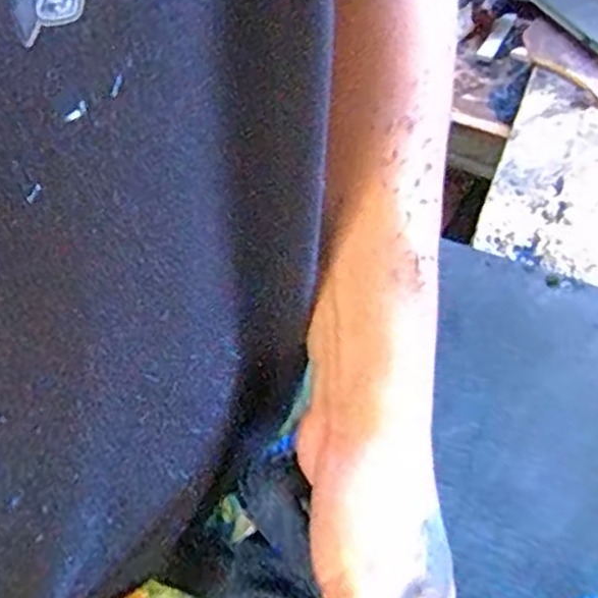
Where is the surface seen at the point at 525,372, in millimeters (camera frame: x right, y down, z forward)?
(130, 40, 414)

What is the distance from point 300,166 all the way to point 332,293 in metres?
0.08

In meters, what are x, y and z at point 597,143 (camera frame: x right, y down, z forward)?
(0.228, -0.121, 0.528)

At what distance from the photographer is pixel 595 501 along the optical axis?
0.37 m

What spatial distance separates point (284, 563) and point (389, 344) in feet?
0.37

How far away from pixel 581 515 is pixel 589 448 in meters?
0.04

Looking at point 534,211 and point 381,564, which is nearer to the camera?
point 381,564

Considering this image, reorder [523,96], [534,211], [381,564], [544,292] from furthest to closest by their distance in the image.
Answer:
[523,96] > [534,211] > [544,292] > [381,564]

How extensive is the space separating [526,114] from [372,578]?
0.41 metres

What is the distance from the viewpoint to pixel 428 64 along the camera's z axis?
30.0 cm

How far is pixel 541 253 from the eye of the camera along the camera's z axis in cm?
48.0

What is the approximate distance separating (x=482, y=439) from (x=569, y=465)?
0.04 metres

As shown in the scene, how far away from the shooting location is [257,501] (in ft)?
1.14

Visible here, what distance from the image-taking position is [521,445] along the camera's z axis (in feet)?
1.28

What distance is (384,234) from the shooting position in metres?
0.30

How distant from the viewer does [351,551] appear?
0.917 ft

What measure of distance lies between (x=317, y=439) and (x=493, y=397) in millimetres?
138

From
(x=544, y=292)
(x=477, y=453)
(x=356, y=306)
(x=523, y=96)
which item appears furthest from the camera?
(x=523, y=96)

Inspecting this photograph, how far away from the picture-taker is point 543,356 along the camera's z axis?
1.372 ft

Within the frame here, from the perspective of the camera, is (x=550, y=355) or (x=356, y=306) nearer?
(x=356, y=306)

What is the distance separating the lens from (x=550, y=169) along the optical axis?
1.700 feet

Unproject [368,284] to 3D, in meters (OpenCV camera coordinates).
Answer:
(0.030, -0.007, 0.307)

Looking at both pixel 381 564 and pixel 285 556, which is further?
pixel 285 556
